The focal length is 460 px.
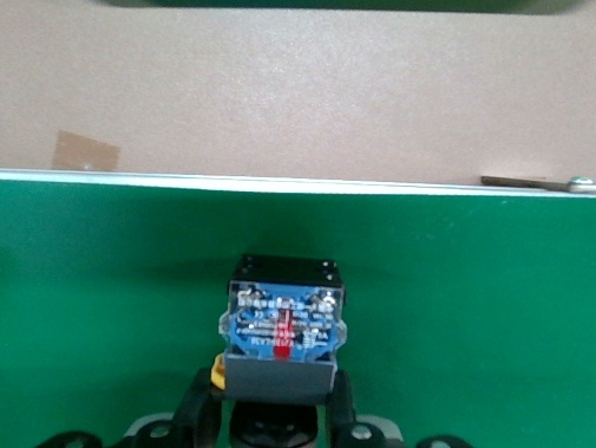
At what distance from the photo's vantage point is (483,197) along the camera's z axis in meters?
0.151

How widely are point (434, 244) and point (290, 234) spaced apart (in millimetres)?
49

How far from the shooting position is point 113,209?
14.9 centimetres

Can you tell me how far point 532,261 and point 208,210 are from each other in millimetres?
112

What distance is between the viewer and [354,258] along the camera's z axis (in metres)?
0.153

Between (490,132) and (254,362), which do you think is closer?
(254,362)

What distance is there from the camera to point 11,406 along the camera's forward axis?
158mm

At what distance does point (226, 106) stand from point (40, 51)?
0.087 meters

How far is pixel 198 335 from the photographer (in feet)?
0.512

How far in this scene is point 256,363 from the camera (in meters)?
0.132

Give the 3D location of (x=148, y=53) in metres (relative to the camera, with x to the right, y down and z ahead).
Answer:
(-0.068, -0.078, 0.210)

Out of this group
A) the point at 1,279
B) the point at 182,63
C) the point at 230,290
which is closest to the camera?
the point at 230,290

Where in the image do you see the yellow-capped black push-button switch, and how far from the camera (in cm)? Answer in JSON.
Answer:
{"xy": [279, 359], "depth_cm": 13.2}

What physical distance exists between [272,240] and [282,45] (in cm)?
10.5

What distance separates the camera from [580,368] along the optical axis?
162 mm

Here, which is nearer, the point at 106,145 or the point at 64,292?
the point at 64,292

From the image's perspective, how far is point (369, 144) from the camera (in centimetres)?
21.8

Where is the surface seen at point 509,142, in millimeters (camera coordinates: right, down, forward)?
(102, -39, 219)
